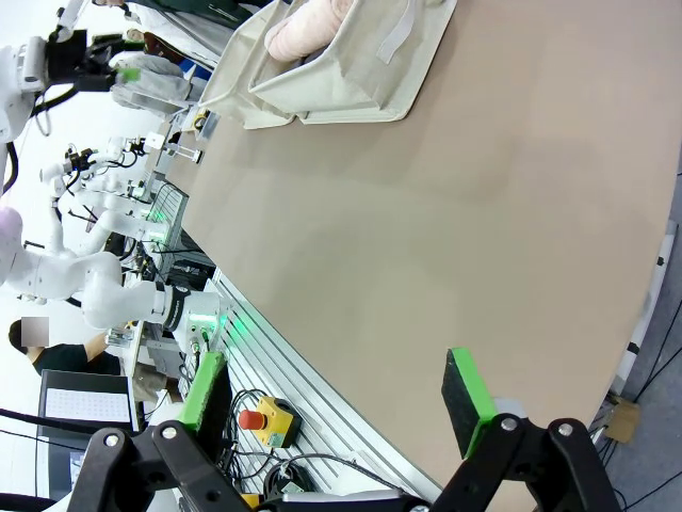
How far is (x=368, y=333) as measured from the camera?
40.7cm

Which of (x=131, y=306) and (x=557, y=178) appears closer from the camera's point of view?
(x=557, y=178)

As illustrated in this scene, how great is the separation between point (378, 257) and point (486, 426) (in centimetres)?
32.8

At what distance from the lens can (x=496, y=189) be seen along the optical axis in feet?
1.08

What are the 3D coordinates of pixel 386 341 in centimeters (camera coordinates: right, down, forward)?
(4.4, 8.0, 38.4)

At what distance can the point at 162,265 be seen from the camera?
6.436 ft

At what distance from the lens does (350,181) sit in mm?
502

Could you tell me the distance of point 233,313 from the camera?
1.02m

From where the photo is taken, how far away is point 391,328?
383 mm

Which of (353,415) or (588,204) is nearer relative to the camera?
(588,204)

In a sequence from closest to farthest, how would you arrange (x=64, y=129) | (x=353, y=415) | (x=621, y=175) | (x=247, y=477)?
(x=621, y=175)
(x=353, y=415)
(x=247, y=477)
(x=64, y=129)

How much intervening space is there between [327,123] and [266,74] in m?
0.14

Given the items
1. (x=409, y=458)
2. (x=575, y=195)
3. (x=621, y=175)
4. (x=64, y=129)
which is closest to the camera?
(x=621, y=175)

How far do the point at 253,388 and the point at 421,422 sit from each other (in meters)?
0.60

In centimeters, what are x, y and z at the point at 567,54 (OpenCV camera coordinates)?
(21.6, -19.9, 28.8)

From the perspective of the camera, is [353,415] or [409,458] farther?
[353,415]

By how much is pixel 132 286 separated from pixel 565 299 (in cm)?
98.5

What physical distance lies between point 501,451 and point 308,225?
486 millimetres

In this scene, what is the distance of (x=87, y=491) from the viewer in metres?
0.07

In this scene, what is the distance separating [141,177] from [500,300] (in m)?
3.94

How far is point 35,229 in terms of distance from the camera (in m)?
3.71

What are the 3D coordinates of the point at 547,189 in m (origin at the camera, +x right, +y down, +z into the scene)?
(0.170, -0.061, 0.287)

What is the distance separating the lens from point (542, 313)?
0.27 m
